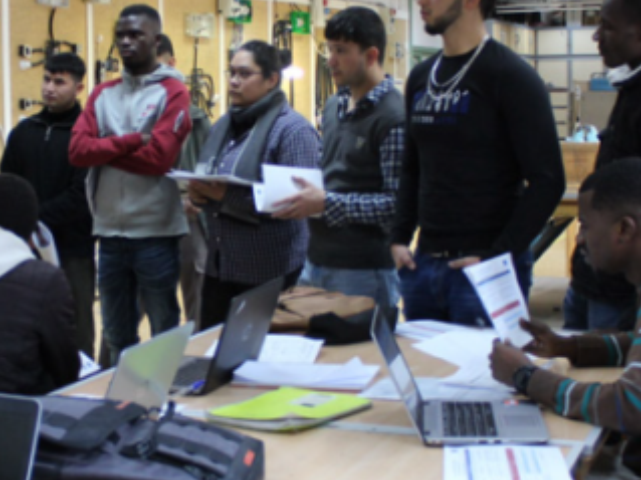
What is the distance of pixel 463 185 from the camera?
11.1 ft

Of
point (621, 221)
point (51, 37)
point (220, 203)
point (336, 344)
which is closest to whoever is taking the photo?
point (621, 221)

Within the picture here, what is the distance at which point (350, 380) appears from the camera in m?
2.85

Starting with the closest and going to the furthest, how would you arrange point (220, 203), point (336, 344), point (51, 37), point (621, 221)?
1. point (621, 221)
2. point (336, 344)
3. point (220, 203)
4. point (51, 37)

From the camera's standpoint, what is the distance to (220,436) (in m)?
2.06

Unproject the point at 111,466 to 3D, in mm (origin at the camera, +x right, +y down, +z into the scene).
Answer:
(-325, 353, 1840)

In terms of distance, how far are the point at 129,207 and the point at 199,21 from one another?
276 inches

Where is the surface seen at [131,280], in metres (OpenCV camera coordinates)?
(-0.68, 0.15, 4.29)

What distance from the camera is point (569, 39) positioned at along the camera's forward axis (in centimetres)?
2203

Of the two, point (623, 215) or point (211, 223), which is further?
point (211, 223)

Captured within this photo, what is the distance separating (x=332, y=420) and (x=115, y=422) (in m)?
0.67

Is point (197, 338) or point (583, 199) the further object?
point (197, 338)

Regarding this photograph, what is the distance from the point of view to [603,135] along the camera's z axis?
3442 mm

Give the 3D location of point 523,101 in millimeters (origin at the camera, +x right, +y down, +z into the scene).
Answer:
(542, -374, 3307)

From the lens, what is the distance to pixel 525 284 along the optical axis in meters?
3.62

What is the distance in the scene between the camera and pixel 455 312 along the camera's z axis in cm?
351

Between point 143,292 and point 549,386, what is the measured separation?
80.5 inches

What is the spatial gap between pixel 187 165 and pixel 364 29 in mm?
1564

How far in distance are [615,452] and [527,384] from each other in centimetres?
40

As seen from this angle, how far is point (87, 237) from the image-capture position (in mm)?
4642

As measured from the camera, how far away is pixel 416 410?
241cm

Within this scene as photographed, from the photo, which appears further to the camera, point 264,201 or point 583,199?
point 264,201

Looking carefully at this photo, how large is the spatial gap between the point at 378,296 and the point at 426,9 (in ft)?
3.12
